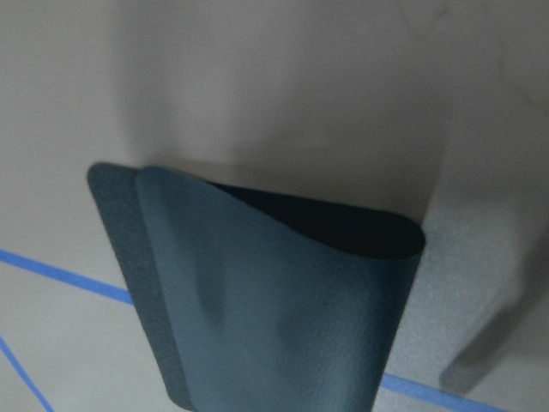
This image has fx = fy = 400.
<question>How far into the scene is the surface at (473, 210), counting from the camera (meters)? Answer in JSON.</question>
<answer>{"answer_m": 0.097}</answer>
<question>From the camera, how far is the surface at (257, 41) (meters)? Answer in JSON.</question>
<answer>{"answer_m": 0.090}</answer>
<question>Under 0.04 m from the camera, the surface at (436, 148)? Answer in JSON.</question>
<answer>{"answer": false}</answer>
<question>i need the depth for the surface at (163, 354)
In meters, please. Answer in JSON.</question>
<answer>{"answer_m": 0.195}</answer>
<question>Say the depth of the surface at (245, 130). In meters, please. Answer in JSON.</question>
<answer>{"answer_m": 0.105}</answer>
